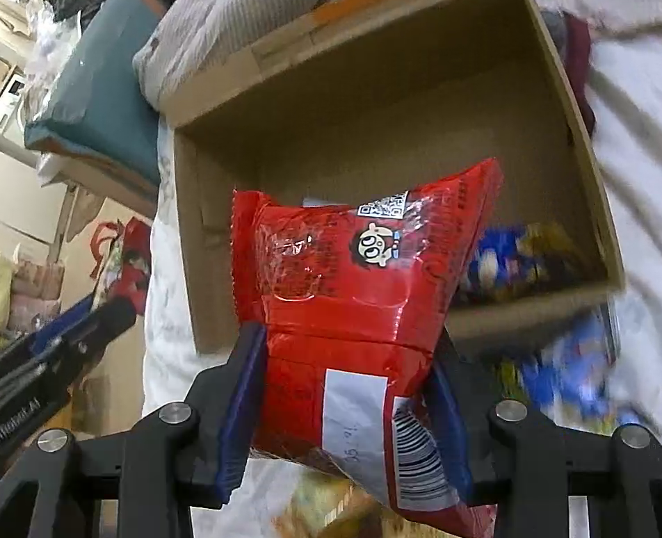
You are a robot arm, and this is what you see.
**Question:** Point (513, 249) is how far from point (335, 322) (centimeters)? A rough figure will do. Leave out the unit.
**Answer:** 18

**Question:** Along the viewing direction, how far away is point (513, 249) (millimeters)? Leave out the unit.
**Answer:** 237

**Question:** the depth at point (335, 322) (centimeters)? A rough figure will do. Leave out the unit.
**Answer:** 10

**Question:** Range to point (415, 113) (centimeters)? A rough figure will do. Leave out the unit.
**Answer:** 32

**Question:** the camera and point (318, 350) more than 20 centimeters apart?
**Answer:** No.

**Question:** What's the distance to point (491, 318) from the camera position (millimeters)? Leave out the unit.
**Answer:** 215

